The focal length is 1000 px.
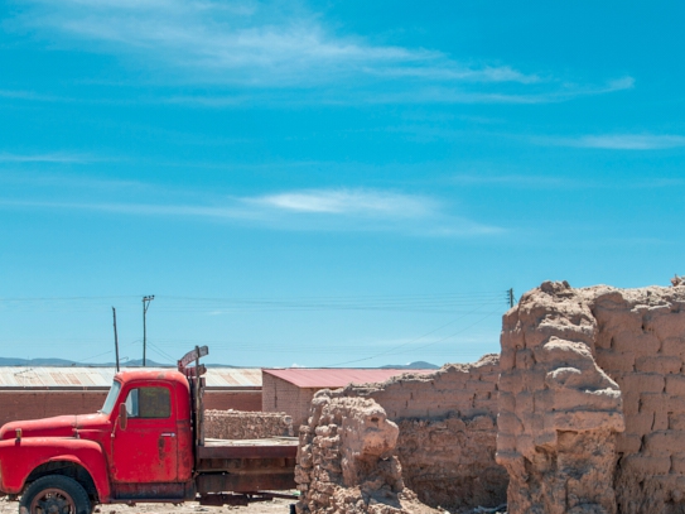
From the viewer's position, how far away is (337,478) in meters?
11.7

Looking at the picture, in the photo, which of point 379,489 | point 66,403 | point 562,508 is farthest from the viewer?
point 66,403

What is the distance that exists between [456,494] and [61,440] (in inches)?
207

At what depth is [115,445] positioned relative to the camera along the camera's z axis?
1316 cm

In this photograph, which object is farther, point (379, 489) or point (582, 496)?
point (379, 489)

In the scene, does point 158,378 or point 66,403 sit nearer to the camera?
point 158,378

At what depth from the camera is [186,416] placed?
13339mm

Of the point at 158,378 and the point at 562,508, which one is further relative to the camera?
the point at 158,378

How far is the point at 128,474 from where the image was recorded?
516 inches

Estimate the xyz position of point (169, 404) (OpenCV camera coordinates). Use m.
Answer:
(-2.32, 1.99, 13.34)

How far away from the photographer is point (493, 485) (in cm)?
1329

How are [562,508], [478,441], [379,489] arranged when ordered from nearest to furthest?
[562,508]
[379,489]
[478,441]

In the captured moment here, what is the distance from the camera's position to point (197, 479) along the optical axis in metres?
13.5

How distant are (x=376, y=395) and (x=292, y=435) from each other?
40.4 ft

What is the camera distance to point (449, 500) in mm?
13149

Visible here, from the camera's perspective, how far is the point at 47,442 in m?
12.9

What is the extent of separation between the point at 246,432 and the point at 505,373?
18.6 m

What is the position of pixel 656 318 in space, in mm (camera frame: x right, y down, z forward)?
(2237, 443, 7055)

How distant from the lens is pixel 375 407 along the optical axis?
11149 millimetres

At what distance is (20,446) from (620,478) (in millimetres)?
8615

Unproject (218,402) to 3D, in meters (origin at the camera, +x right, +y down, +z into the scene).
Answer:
(-4.39, 5.18, 35.34)

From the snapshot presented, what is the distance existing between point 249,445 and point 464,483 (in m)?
3.05

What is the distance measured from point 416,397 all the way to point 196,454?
309 centimetres
